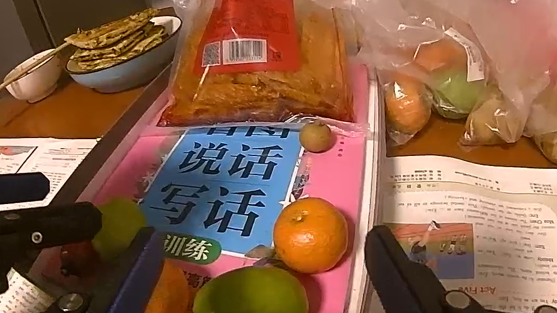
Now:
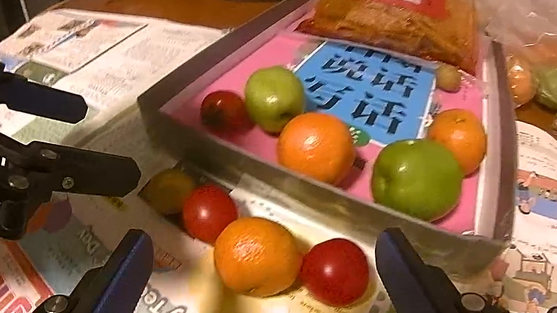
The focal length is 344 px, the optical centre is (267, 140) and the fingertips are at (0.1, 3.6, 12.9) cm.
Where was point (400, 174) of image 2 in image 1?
out of view
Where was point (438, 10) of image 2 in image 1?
[290, 61]
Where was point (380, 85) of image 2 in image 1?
[239, 172]
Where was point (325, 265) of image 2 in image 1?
out of view
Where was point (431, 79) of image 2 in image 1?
[298, 142]
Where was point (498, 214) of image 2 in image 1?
out of view
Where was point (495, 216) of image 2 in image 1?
out of view
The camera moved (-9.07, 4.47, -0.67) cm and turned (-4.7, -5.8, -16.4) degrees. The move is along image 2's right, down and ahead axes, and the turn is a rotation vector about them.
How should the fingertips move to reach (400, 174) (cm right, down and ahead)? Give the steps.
Same point in image 1: out of view, so can't triangulate
Depth ≈ 14.6 cm
Right of the camera ≈ 6.0 cm
Down from the camera ≈ 1.5 cm
Offset = (right, down, depth) - fingertips = (6.0, 1.5, 14.6) - (0.1, 3.6, 12.9) = (5.9, -2.1, 1.7) cm
Would the fingertips close on that exact spot? no
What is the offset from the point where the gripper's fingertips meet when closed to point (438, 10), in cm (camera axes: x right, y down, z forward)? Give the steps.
Same point in image 1: (290, 61)
Lens distortion: too large to triangulate
Depth ≈ 27.2 cm
Right of the camera ≈ 15.8 cm
Down from the camera ≈ -12.0 cm
Offset = (right, down, depth) - fingertips = (15.8, -12.0, 27.2) - (0.1, 3.6, 12.9) = (15.7, -15.6, 14.3) cm
Would the fingertips close on that exact spot? no
